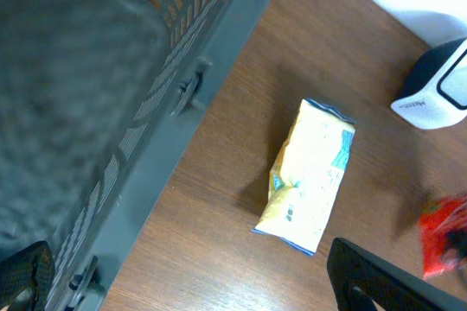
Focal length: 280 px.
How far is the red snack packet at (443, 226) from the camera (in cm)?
47.3
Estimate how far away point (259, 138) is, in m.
0.433
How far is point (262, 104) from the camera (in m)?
0.433
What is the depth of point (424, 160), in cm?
49.8
